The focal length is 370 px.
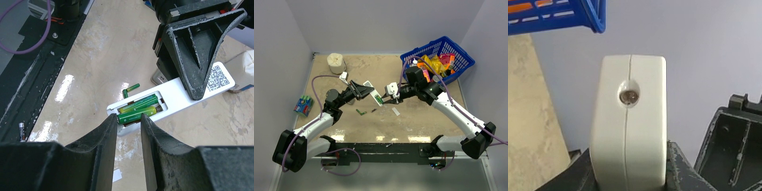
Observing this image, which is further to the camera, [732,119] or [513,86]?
[513,86]

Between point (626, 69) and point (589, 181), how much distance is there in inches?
1.28

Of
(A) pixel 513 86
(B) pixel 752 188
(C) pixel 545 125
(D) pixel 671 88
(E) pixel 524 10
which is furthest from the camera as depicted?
(D) pixel 671 88

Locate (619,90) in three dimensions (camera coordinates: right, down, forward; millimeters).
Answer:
(-4, -1, 102)

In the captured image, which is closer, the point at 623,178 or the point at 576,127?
the point at 623,178

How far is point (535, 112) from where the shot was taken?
697 millimetres

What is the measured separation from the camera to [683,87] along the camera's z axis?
78.3 cm

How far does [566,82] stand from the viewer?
810 mm

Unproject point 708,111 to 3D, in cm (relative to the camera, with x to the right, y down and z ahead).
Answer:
(15.8, 3.4, 78.8)

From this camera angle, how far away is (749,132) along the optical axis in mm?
238

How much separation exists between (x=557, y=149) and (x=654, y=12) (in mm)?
344

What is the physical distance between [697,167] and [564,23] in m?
0.28

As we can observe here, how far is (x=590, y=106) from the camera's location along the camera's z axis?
2.684ft

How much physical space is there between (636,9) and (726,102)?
0.27m

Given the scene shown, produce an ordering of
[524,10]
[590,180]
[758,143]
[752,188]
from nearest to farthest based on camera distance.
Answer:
[590,180], [752,188], [758,143], [524,10]

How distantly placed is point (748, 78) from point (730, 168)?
57.3 cm

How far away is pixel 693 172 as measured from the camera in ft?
0.34

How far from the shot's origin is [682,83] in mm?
781

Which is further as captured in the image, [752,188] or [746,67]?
[746,67]

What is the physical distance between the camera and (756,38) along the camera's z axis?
74.0cm

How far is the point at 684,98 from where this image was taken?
78.9 centimetres

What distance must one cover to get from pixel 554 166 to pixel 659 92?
2.158ft

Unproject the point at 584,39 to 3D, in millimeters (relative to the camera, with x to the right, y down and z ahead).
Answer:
(-106, -118, 784)
